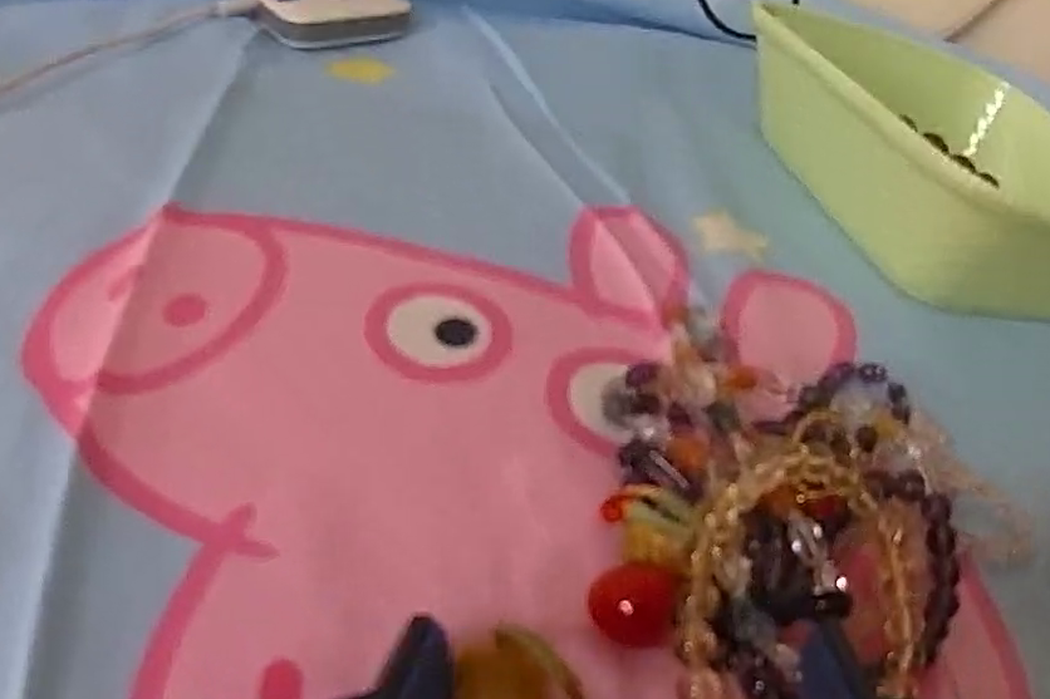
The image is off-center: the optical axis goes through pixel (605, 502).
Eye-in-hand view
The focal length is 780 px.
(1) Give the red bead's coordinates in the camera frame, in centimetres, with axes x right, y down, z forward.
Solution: (0.2, 2.6, 13.5)
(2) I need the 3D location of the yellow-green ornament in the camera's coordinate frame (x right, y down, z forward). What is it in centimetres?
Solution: (-1.7, 3.9, 12.3)
